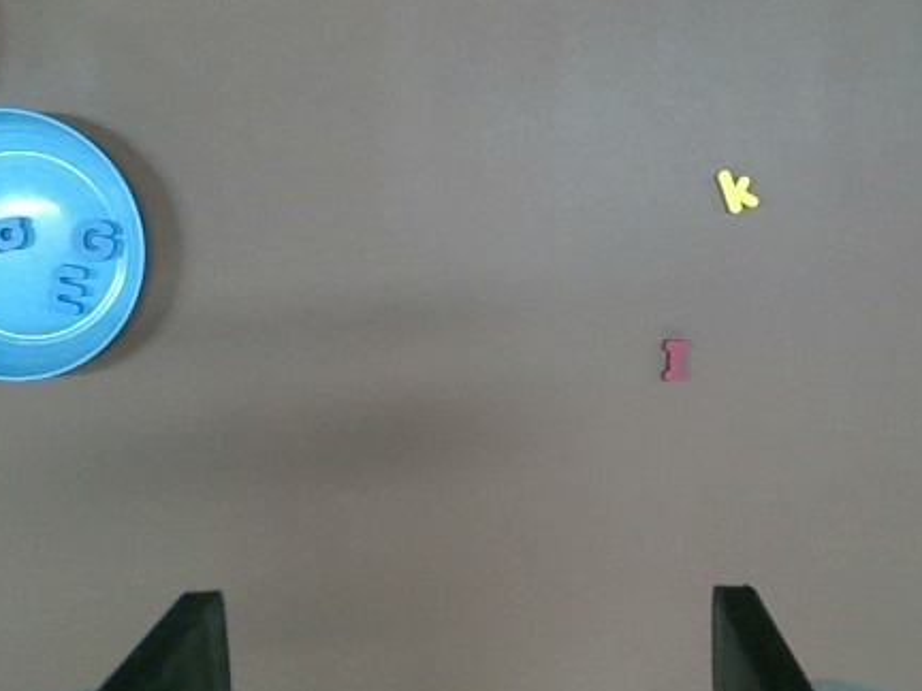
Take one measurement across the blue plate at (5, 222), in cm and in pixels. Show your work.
Actual size: about 19.7 cm
Opposite edges: (7, 109), (7, 378)
Size in pixels = 378 - 109 = 269 px
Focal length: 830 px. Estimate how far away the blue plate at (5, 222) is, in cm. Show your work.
Depth = focal length * actual size / size in pixels = 830 * 19.7 / 269 = 60.8 cm
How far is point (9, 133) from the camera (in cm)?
59.7
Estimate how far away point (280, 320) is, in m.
0.628
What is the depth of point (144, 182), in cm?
61.6
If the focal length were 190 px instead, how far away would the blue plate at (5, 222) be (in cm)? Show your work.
Depth = focal length * actual size / size in pixels = 190 * 19.7 / 269 = 13.9 cm
